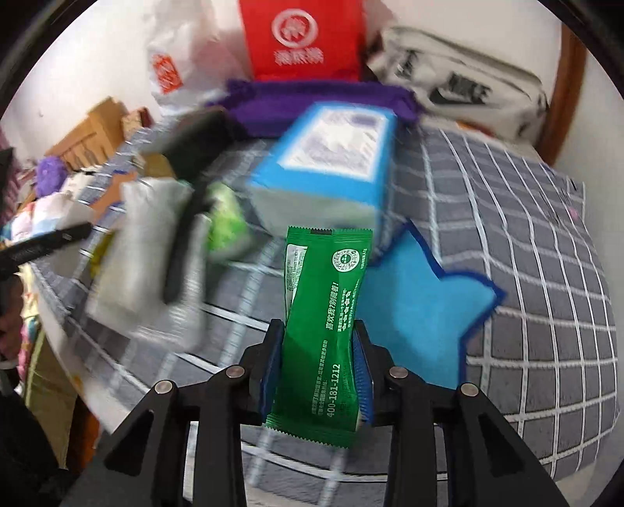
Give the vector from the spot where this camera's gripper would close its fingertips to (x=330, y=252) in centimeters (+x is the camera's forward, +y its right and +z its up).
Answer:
(0.2, 0.6, 4.3)

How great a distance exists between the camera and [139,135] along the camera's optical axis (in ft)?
1.28

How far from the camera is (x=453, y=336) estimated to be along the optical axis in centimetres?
13.0

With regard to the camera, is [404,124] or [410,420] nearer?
[410,420]

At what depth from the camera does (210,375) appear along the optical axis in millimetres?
135

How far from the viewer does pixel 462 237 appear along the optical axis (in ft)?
0.57

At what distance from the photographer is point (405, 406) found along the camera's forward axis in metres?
0.06

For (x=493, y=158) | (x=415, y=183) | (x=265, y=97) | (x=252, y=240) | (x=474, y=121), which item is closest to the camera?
(x=252, y=240)

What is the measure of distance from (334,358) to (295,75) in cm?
50.3

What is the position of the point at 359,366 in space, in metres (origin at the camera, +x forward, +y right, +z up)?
(0.092, 0.018, -0.042)

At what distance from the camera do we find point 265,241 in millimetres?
190

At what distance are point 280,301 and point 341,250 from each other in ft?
0.19

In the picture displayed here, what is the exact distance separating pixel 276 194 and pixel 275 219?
0.03m

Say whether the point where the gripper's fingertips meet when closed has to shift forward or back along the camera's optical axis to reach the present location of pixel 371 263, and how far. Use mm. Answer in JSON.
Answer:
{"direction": "forward", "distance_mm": 41}

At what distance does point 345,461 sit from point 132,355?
17.1 centimetres

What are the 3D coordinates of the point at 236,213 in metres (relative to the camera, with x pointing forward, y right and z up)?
(0.182, -0.064, 0.042)

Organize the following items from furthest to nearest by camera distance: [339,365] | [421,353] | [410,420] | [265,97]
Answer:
[265,97] > [421,353] > [339,365] > [410,420]

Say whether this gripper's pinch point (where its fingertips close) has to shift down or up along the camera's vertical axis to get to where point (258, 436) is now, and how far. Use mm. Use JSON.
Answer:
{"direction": "down", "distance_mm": 62}

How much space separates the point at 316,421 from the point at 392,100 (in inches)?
16.01

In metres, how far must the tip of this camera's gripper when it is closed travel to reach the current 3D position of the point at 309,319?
0.02

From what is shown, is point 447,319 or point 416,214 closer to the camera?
point 447,319

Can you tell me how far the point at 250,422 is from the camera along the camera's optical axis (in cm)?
6.4

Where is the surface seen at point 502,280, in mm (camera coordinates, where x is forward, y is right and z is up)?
(148, 146, -12)

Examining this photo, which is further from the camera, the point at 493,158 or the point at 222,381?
the point at 493,158

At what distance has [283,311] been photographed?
155 mm

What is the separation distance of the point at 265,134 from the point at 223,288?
221mm

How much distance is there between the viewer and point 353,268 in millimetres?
126
